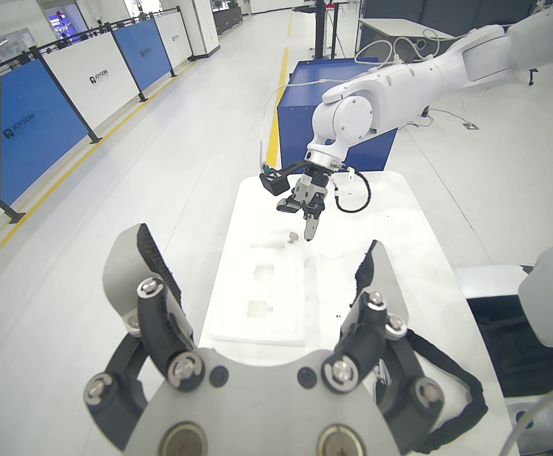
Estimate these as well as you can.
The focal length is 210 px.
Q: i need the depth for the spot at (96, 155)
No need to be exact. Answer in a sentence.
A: The camera depth at the spot at (96, 155) is 2533 millimeters.
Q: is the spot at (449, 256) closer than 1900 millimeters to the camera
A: yep
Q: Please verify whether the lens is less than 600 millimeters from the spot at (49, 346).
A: nope
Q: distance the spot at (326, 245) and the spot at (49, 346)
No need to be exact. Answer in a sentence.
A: A straight line from the spot at (326, 245) to the spot at (49, 346) would be 1662 millimeters long.
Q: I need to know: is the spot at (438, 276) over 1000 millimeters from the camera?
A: nope
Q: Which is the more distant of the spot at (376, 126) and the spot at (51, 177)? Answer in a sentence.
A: Between the spot at (376, 126) and the spot at (51, 177), the object deeper in the scene is the spot at (51, 177).
